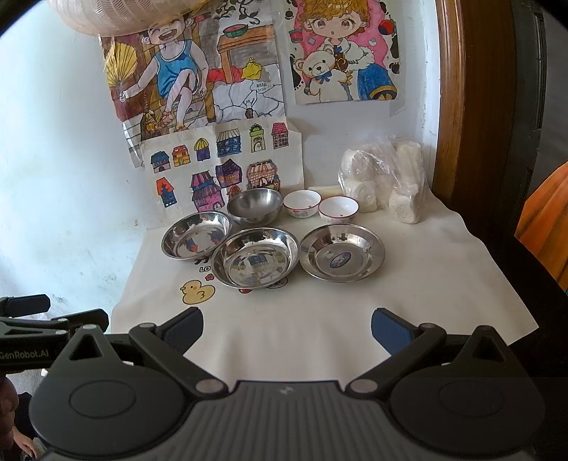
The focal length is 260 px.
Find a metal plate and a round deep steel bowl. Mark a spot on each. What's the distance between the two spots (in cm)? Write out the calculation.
Metal plate: at (334, 251), depth ≈ 50.7 cm
Round deep steel bowl: at (255, 207), depth ≈ 61.0 cm
Difference in the image plane ≈ 19.4 cm
Depth difference = 61.0 - 50.7 = 10.3 cm
Total distance = sqrt(difference in the image plane^2 + depth difference^2) = sqrt(19.4^2 + 10.3^2) = 22.0 cm
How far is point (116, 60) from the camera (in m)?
0.376
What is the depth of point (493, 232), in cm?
60.3
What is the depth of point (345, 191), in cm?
59.3
